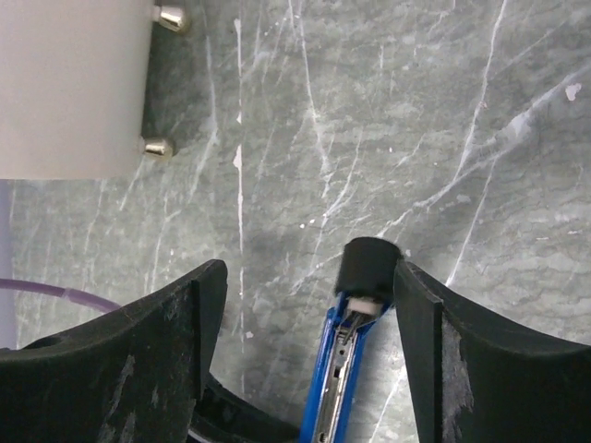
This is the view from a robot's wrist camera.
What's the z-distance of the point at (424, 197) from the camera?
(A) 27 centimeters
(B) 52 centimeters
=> (A)
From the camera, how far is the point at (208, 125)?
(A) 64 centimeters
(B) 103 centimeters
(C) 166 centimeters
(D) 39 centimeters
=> (D)
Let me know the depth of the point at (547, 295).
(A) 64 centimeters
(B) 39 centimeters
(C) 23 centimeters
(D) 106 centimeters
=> (C)
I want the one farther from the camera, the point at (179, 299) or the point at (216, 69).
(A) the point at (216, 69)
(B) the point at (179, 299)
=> (A)
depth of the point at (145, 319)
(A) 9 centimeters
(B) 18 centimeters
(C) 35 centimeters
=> (A)
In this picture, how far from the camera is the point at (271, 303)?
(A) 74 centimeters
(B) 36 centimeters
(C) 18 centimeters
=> (B)
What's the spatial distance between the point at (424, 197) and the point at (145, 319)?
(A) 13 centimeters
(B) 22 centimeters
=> (B)
